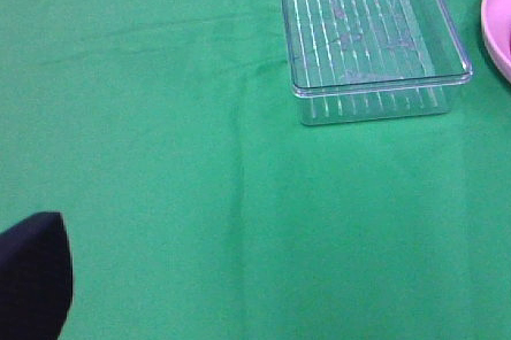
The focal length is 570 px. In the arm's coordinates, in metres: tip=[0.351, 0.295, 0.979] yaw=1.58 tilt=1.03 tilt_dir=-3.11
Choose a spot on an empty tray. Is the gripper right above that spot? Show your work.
Empty tray: pixel (370, 21)
Where the gripper would land: below the picture
Error right in the picture ~ 0.071 m
Error up in the picture ~ 0.330 m
Picture right, in the arm's axes = (cos(yaw), sin(yaw)) = (cos(1.58), sin(1.58)) = (-0.009, 1.000)
Picture up, in the arm's axes = (-sin(yaw), cos(yaw)) = (-1.000, -0.009)
Move = error right * picture right + error up * picture up = 0.071 * (-0.009, 1.000) + 0.330 * (-1.000, -0.009) = (-0.331, 0.068) m
Goal = tip + move = (0.351, 0.295) + (-0.331, 0.068) = (0.020, 0.363) m
Length of the move = sqrt((-0.331)**2 + 0.068**2) = 0.338 m
Lined up (within 0.02 m)? 0.338 >= 0.02, so no
